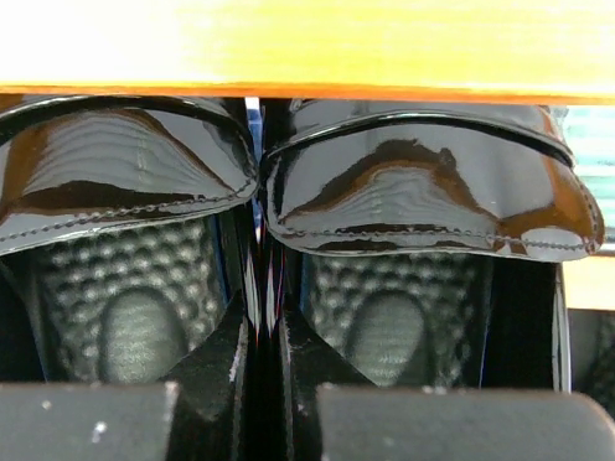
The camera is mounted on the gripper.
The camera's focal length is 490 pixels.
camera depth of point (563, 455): 3.3 centimetres.
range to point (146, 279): 13.2 centimetres.
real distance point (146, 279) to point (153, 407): 10.4 centimetres.
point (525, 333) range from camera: 13.9 centimetres.
